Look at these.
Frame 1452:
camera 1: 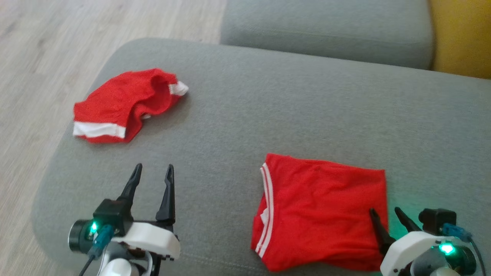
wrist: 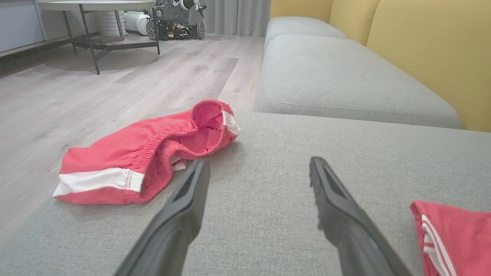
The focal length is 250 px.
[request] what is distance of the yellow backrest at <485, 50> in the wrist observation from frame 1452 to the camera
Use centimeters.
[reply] About 63.2 centimeters
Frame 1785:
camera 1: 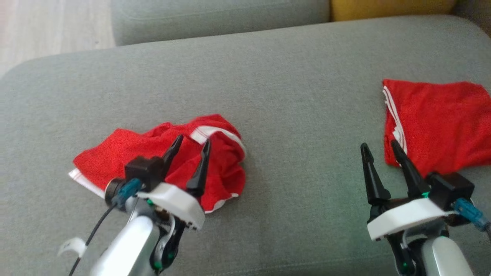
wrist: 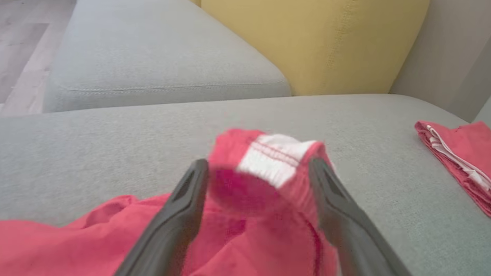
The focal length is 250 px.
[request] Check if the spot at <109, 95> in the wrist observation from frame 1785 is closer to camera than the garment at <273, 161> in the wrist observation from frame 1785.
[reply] Nope
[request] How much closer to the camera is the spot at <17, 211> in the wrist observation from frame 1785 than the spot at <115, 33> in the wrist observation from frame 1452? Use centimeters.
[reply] 278.4 centimeters
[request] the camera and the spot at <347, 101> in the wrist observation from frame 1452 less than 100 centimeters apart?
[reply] Yep
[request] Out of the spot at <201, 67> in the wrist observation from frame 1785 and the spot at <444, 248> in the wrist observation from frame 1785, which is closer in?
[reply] The spot at <444, 248> in the wrist observation from frame 1785
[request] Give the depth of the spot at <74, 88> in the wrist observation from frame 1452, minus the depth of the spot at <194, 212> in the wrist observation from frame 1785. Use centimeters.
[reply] 155.2 centimeters
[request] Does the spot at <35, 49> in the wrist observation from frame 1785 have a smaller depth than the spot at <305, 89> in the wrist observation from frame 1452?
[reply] Nope
